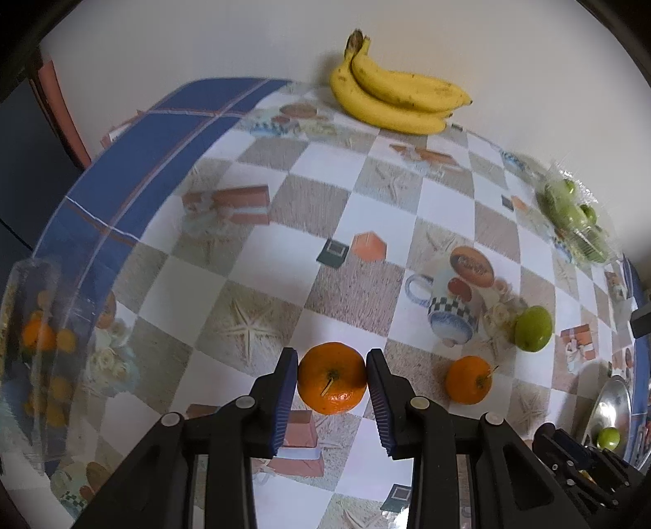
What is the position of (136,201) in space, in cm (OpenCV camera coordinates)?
(-21.8, -7.9, 22.7)

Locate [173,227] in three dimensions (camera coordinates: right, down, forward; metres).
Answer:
(-0.146, -0.039, 0.211)

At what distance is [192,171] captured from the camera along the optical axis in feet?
0.809

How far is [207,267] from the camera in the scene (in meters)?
0.195

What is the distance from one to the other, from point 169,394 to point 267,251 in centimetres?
14.0

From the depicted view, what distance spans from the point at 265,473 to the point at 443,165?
36.2cm

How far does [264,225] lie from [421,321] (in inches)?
6.06

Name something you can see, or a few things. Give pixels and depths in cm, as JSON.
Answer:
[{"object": "green fruit", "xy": [533, 328], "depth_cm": 15.7}]

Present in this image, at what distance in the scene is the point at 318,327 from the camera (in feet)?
0.589

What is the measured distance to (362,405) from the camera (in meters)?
0.155

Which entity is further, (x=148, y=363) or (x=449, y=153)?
(x=449, y=153)

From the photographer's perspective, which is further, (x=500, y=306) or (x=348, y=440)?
(x=500, y=306)

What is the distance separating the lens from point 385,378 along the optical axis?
0.085 metres

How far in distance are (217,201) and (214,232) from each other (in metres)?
0.037

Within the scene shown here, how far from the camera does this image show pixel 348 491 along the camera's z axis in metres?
0.123

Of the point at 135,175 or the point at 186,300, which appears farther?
the point at 135,175

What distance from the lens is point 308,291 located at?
191mm

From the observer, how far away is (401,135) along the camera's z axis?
0.989ft
